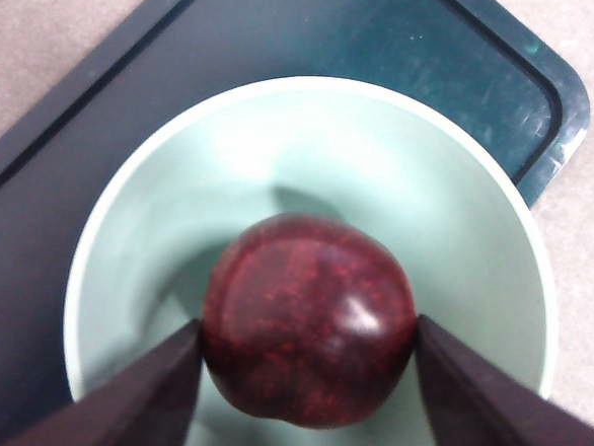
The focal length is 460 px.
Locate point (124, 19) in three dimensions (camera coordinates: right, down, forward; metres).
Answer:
(-0.067, -0.079, 0.182)

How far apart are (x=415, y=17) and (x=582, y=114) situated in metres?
0.077

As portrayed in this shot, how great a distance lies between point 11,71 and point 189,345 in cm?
13.7

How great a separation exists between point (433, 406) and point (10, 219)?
5.97 inches

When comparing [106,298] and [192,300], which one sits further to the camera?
[192,300]

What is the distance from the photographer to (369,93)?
0.120 meters

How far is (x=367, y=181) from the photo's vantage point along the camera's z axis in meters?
0.147

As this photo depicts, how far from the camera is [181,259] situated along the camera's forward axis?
153 mm

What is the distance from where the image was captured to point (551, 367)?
115 millimetres

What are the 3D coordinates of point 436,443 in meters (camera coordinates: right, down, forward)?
(0.032, 0.051, 0.107)

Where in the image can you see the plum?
(308,319)

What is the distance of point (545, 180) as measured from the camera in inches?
7.03

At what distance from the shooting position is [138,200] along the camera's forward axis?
126mm

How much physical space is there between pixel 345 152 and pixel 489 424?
3.41 inches

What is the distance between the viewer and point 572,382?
0.175 meters

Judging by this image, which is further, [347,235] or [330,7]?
[330,7]

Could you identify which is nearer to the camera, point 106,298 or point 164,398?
point 164,398

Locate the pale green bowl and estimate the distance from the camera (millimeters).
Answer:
[465,220], 132 millimeters

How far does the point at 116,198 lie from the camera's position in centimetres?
11.7
